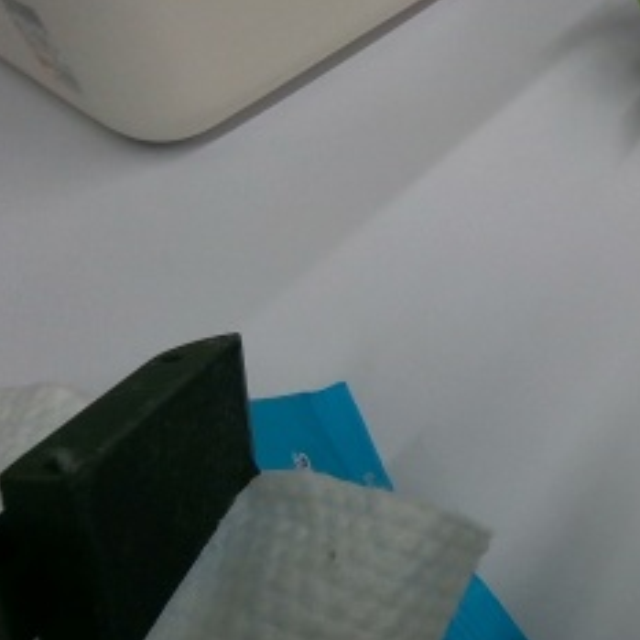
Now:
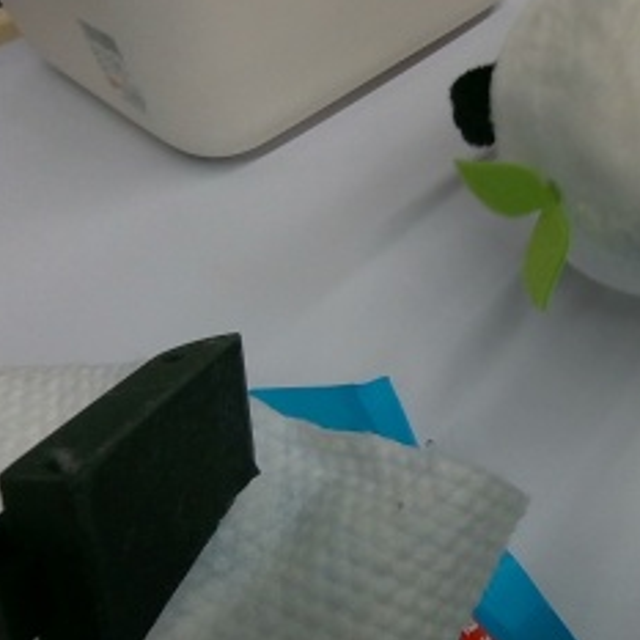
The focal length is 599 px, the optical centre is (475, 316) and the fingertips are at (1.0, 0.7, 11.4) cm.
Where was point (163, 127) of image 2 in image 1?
[103, 109]
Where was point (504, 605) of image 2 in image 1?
[470, 637]
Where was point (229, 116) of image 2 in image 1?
[175, 96]
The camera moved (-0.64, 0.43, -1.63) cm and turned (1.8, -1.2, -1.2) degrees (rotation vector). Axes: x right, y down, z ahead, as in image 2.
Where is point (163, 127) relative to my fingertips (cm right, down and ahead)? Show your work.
In image 1: (103, 109)
Lens distortion: small
With the camera's turn undone = (103, 109) rotated by (-1.8, 1.2, 1.2) degrees = (128, 125)
Parallax in x = 128 - 163 = -35 px
Pixels from centre = 128 - 475 = -347 px
Depth = (focal length · move right - pixels from centre · move ahead) / parallax = (599 · (-0.64) - (-347) · (-1.63)) / (-35) = (-383.36 - 565.61) / (-35) = -948.97 / (-35) = 27.1 cm
Right of the camera ≈ -14.3 cm
Down from the camera ≈ -8.6 cm
From the fingertips = (right, down, depth) - fingertips = (-14.3, -8.6, 27.1) - (1.0, 0.7, 11.4) = (-15.3, -9.3, 15.7) cm
Between the fingers? no
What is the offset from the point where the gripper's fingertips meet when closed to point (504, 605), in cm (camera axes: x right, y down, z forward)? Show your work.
In image 1: (470, 637)
Lens distortion: small
With the camera's turn undone = (470, 637) rotated by (-1.8, 1.2, 1.2) degrees = (476, 662)
Parallax in y = 662 - 605 = 57 px
Pixels from centre = 662 - 316 = 346 px
Depth = (focal length · move down - pixels from centre · move ahead) / parallax = (599 · 0.43 - 346 · (-1.63)) / 57 = (257.57 - (-563.98)) / 57 = 821.55 / 57 = 14.4 cm
Right of the camera = (x - centre x) · depth / focal length = (504 - 475) · 14.4 / 599 = 0.7 cm
Down from the camera = (y - centre y) · depth / focal length = (605 - 316) · 14.4 / 599 = 6.9 cm
From the fingertips = (right, down, depth) - fingertips = (0.7, 6.9, 14.4) - (1.0, 0.7, 11.4) = (-0.3, 6.2, 3.0) cm
Between the fingers? no
